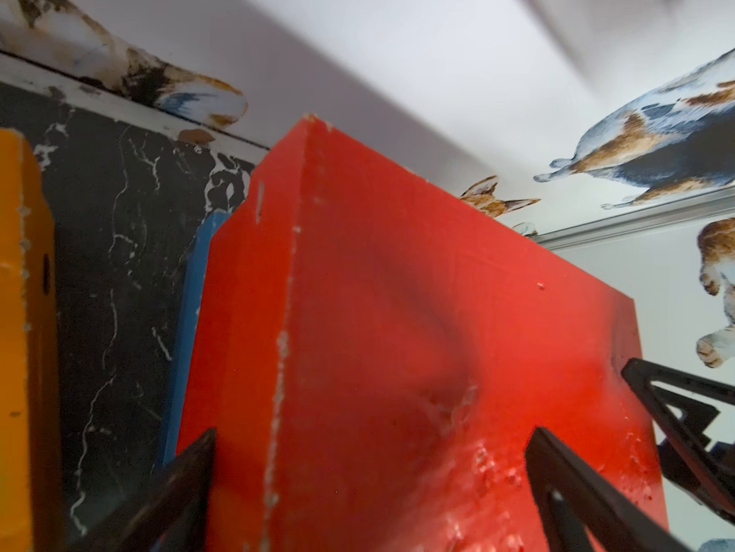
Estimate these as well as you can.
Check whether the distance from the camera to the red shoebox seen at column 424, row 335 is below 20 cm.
Yes
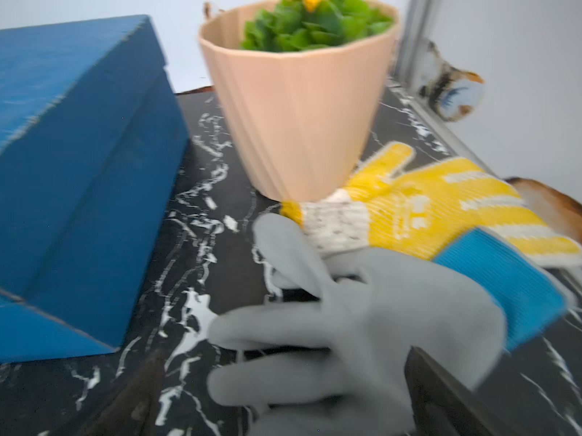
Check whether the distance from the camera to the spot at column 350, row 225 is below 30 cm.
Yes
